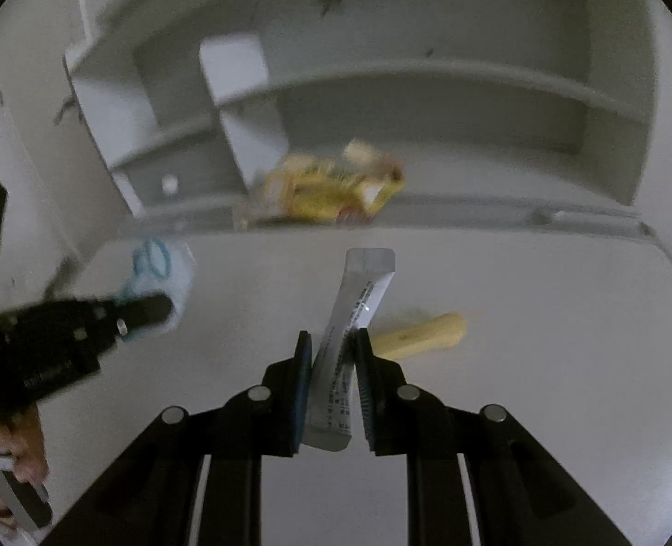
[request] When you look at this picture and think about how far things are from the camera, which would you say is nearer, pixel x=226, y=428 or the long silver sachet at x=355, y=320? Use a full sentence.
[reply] Of pixel x=226, y=428 and the long silver sachet at x=355, y=320, the shallower in depth is pixel x=226, y=428.
